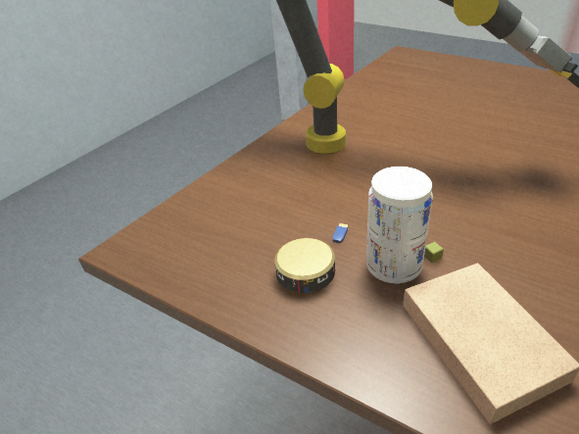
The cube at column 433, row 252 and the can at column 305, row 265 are 0.190 m apart.
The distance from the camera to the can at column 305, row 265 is 0.604 m.
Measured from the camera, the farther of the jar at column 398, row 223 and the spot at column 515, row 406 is the jar at column 398, row 223.
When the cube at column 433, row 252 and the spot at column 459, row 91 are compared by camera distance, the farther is the spot at column 459, row 91.
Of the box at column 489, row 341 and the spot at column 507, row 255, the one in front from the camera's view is the box at column 489, row 341.
